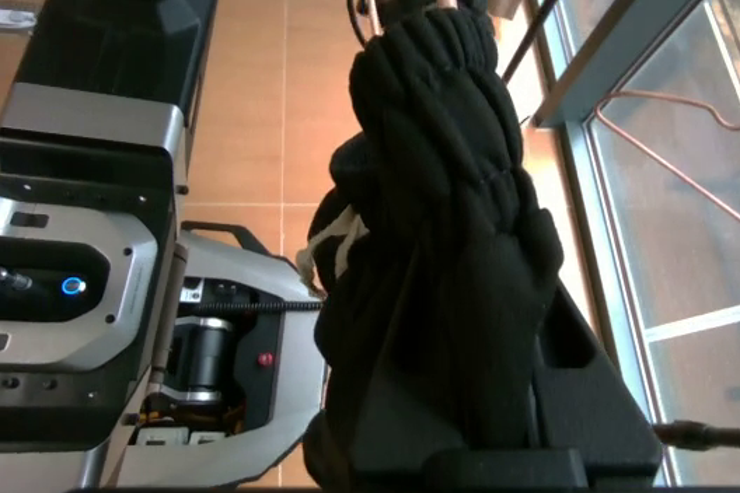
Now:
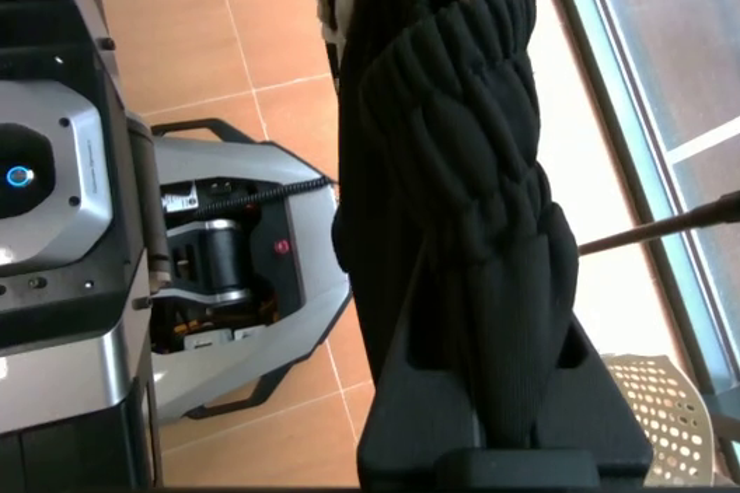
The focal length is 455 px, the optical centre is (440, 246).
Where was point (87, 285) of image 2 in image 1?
[90, 394]
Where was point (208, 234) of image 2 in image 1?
[200, 330]
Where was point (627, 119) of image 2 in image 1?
[614, 301]
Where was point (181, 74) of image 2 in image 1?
[223, 177]
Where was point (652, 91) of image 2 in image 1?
[640, 280]
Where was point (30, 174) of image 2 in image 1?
[82, 286]
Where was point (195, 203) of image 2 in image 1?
[198, 298]
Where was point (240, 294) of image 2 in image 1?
[210, 396]
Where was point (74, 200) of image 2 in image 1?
[111, 318]
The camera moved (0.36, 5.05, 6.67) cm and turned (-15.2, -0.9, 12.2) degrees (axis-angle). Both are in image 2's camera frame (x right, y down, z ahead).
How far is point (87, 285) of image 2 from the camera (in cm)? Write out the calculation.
Match in image 1: (90, 394)
Lens distortion: small
With the camera's turn undone = (90, 394) rotated by (15.2, 0.9, -12.2) degrees = (148, 332)
Parallax in x = 148 - 87 = 61 px
Pixels from centre = 148 - 440 = -292 px
Depth = (focal length · move right - pixels from centre · move ahead) / parallax = (455 · 0.36 - (-292) · 6.67) / 61 = (163.8 - (-1947.64)) / 61 = 2111.44 / 61 = 34.6 cm
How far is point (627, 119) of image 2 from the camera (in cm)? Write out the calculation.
Match in image 1: (614, 301)
Lens distortion: small
With the camera's turn undone = (614, 301) rotated by (15.2, 0.9, -12.2) degrees = (620, 141)
Parallax in y = 141 - 119 = 22 px
Pixels from centre = 141 - 246 = -105 px
Depth = (focal length · move down - pixels from centre · move ahead) / parallax = (455 · 5.05 - (-105) · 6.67) / 22 = (2297.75 - (-700.35)) / 22 = 2998.1 / 22 = 136.3 cm
